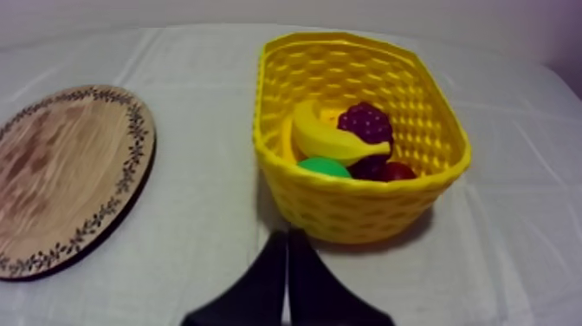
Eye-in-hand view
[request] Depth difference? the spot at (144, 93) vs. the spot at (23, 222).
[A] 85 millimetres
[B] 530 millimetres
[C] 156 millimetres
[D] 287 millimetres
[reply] C
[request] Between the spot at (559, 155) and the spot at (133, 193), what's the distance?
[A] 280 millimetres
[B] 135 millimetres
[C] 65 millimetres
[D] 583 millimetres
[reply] D
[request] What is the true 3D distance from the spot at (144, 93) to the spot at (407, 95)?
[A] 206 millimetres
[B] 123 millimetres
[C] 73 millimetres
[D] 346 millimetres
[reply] D
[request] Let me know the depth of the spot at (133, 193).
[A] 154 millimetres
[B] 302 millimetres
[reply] B
